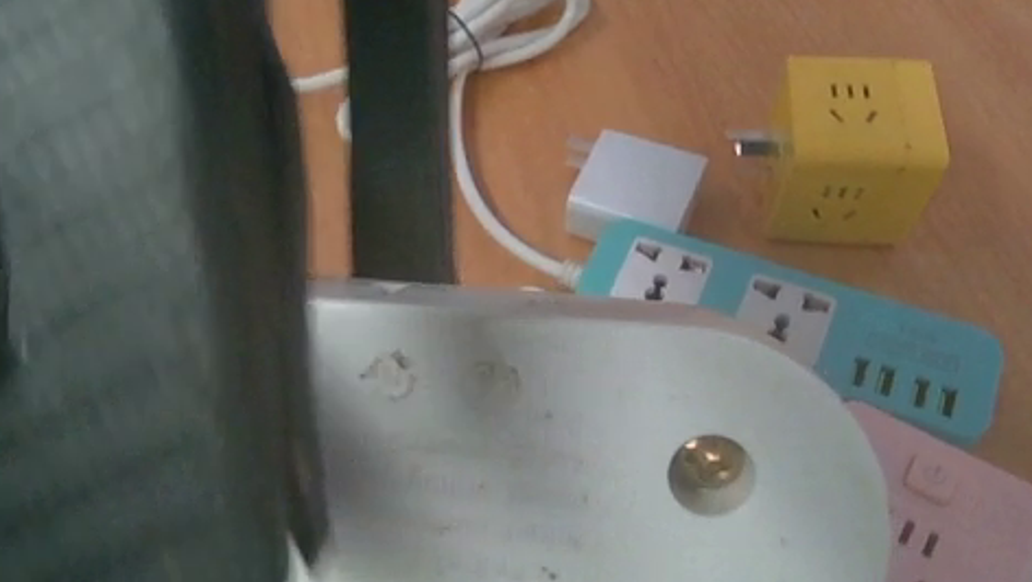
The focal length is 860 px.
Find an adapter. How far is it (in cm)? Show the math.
Location: (855, 143)
Edge pixels: (840, 57), (840, 241)
Apparent size = 241 − 57 = 184 px
True size ≈ 7.8 cm
Depth = focal length × true size ÷ apparent size = 860 × 7.8 ÷ 184 = 36.5 cm
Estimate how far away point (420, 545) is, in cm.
6.3
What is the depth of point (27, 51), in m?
0.036
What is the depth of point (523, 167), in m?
0.427
